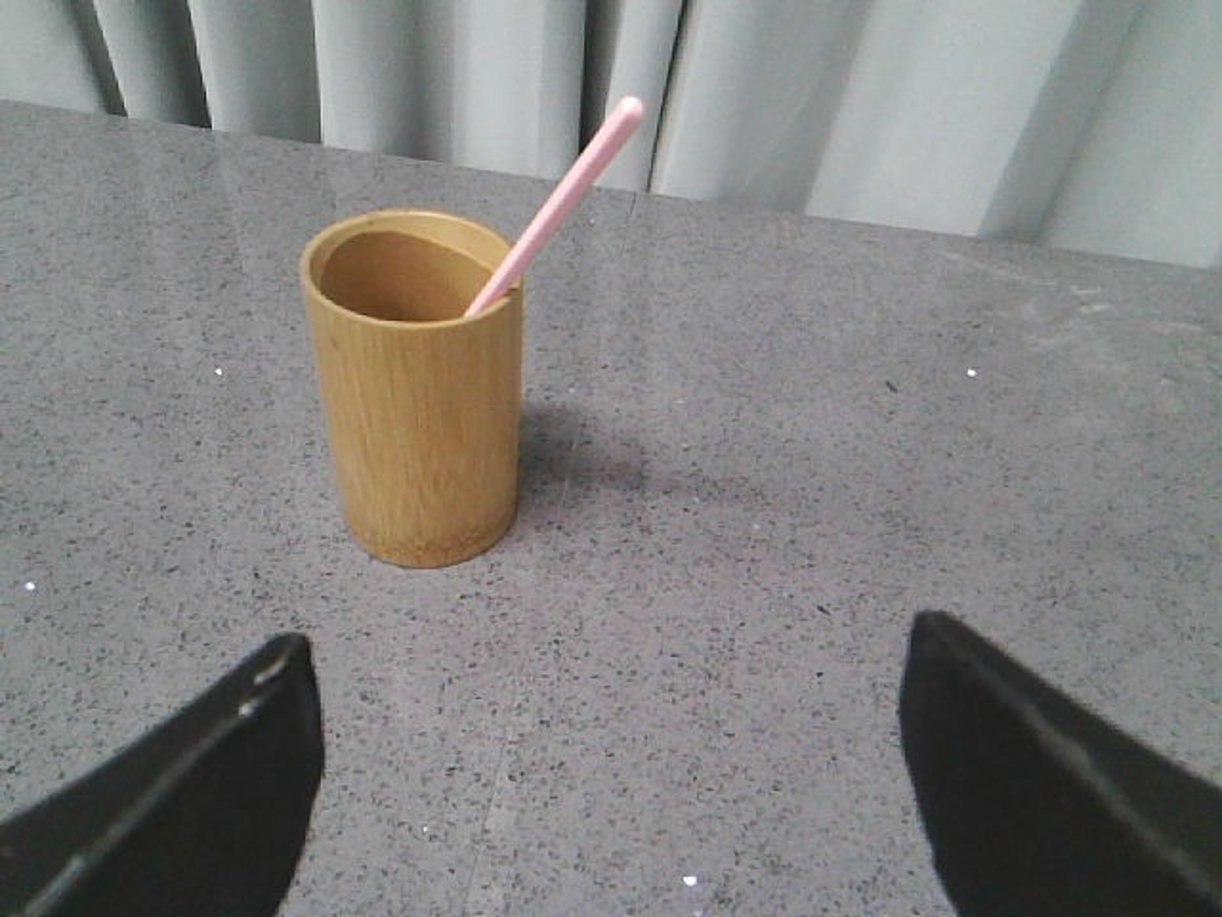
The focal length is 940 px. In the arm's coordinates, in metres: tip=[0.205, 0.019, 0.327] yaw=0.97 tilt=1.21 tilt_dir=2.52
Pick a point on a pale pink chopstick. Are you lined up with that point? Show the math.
Pale pink chopstick: at (621, 123)
Where the gripper would land, going straight down: below the picture
Offset right in the picture: about 0.002 m
Offset up in the picture: about 0.198 m
Picture right, in the arm's axes = (cos(yaw), sin(yaw)) = (cos(0.97), sin(0.97)) = (0.565, 0.825)
Picture up, in the arm's axes = (-sin(yaw), cos(yaw)) = (-0.825, 0.565)
Move = offset right * picture right + offset up * picture up = 0.002 * (0.565, 0.825) + 0.198 * (-0.825, 0.565) = (-0.162, 0.114) m
Target = tip + move = (0.205, 0.019) + (-0.162, 0.114) = (0.043, 0.133) m
Distance to move = sqrt((-0.162)^2 + 0.114^2) = 0.198 m
Lined up (within 0.02 m)? 0.198 >= 0.02, so no
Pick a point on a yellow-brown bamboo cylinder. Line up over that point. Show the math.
Yellow-brown bamboo cylinder: at (417, 381)
Where the gripper would land, going straight down: below the picture
Offset right in the picture: about -0.067 m
Offset up in the picture: about 0.198 m
Picture right, in the arm's axes = (cos(yaw), sin(yaw)) = (cos(0.97), sin(0.97)) = (0.565, 0.825)
Picture up, in the arm's axes = (-sin(yaw), cos(yaw)) = (-0.825, 0.565)
Move = offset right * picture right + offset up * picture up = -0.067 * (0.565, 0.825) + 0.198 * (-0.825, 0.565) = (-0.201, 0.057) m
Target = tip + move = (0.205, 0.019) + (-0.201, 0.057) = (0.004, 0.076) m
Distance to move = sqrt((-0.201)^2 + 0.057^2) = 0.209 m
Lined up before the move (within 0.02 m)? 0.209 >= 0.02, so no
